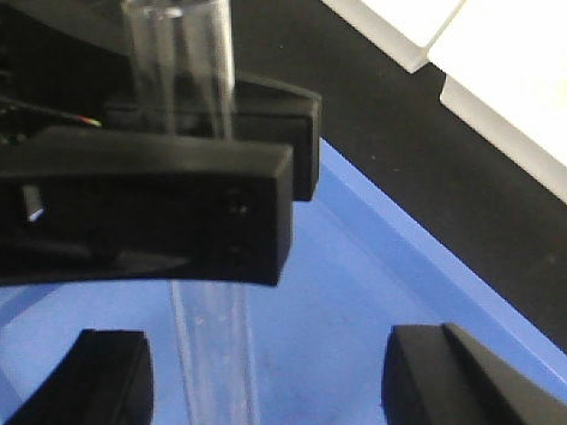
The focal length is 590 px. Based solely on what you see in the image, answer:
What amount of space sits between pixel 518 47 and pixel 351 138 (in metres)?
0.141

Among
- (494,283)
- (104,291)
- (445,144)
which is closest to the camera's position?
(104,291)

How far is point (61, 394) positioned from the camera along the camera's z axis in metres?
0.092

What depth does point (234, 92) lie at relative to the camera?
0.127m

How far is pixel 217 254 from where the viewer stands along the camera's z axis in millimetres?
99

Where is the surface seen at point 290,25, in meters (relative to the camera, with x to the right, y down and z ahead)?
(0.006, -0.156, 0.496)

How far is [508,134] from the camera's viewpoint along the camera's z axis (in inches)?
16.61

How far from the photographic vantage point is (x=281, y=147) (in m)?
0.095

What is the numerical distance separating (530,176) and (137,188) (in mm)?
398

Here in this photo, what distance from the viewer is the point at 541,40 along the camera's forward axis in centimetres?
45.3

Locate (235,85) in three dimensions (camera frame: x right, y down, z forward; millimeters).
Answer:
(-11, -28, 130)

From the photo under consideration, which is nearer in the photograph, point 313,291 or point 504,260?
point 313,291

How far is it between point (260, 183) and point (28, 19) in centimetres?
8.4

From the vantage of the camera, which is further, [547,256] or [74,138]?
[547,256]

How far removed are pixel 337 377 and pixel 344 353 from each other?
15 millimetres

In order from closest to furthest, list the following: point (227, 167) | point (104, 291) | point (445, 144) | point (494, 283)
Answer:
1. point (227, 167)
2. point (104, 291)
3. point (494, 283)
4. point (445, 144)

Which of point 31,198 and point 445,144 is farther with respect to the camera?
point 445,144

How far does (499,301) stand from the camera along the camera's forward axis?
1.169ft

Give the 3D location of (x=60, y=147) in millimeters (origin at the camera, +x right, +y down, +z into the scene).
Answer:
(-34, -10, 91)

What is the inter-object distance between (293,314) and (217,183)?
286 millimetres

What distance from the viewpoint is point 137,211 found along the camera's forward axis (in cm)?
9.5

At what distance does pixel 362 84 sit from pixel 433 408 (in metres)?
0.402

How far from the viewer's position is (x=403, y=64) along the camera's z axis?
0.464 m
